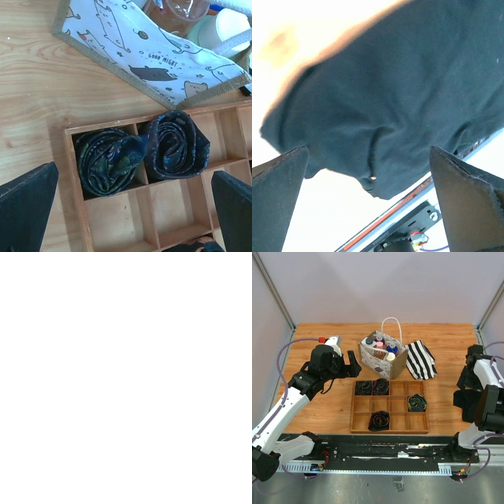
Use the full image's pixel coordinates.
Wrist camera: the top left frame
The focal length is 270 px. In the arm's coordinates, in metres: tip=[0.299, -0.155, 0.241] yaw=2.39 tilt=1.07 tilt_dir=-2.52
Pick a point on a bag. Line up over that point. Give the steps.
Bag: pixel (138, 41)
Spot straight below the gripper: (87, 176)
Gap right in the picture ≈ 0.037 m
Gap up in the picture ≈ 0.141 m
Picture right, in the arm's axes = (cos(yaw), sin(yaw)) = (cos(2.39), sin(2.39)) = (-0.731, 0.683)
Picture up, in the arm's axes = (-sin(yaw), cos(yaw)) = (-0.683, -0.731)
Move = gap right × picture right + gap up × picture up = 0.037 × (-0.731, 0.683) + 0.141 × (-0.683, -0.731) = (-0.123, -0.078) m
Target = tip + move = (0.299, -0.155) + (-0.123, -0.078) = (0.176, -0.233) m
Distance to move = √((-0.123)² + (-0.078)²) = 0.146 m
Lined up already (within 0.02 m)? 0.146 ≥ 0.02, so no
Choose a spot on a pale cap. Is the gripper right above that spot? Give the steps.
Pale cap: pixel (228, 27)
Spot straight below the gripper: (87, 176)
Gap right in the picture ≈ 0.120 m
Gap up in the picture ≈ 0.153 m
Picture right, in the arm's axes = (cos(yaw), sin(yaw)) = (cos(2.39), sin(2.39)) = (-0.731, 0.683)
Picture up, in the arm's axes = (-sin(yaw), cos(yaw)) = (-0.683, -0.731)
Move = gap right × picture right + gap up × picture up = 0.120 × (-0.731, 0.683) + 0.153 × (-0.683, -0.731) = (-0.192, -0.030) m
Target = tip + move = (0.299, -0.155) + (-0.192, -0.030) = (0.107, -0.185) m
Distance to move = √((-0.192)² + (-0.030)²) = 0.194 m
Lined up (within 0.02 m)? 0.194 ≥ 0.02, so no
